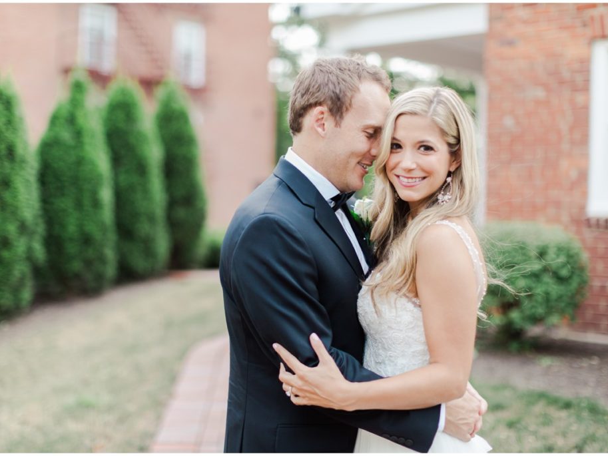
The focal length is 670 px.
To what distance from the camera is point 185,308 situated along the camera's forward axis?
956 centimetres

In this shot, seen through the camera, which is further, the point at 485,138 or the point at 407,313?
the point at 485,138

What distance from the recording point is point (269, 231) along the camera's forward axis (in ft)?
6.90

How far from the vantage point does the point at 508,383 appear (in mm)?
5438

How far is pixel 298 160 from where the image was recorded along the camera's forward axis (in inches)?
94.7

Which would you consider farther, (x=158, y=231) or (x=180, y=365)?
(x=158, y=231)

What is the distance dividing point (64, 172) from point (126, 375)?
438 centimetres

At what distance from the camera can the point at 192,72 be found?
872 inches

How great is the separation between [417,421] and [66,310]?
27.2 ft

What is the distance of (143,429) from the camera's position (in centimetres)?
529

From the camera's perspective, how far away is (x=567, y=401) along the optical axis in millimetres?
4874

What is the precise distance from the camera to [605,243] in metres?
6.88

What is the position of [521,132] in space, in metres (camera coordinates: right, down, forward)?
(2.41, -1.06, 7.40)

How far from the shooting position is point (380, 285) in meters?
2.24

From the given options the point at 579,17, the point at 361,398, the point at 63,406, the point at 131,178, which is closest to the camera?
the point at 361,398

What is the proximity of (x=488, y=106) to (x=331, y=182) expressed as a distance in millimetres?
5696

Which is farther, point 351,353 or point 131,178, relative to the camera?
point 131,178

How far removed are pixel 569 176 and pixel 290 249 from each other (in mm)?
5767

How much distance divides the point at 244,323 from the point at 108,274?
341 inches

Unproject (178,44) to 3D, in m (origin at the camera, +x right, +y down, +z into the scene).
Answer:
(-4.04, -5.93, 21.60)

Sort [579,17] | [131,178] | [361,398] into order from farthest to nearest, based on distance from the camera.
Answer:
[131,178]
[579,17]
[361,398]

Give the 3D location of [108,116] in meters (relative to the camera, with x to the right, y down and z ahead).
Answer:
(-3.47, -1.98, 11.86)

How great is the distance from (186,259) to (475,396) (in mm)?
11541
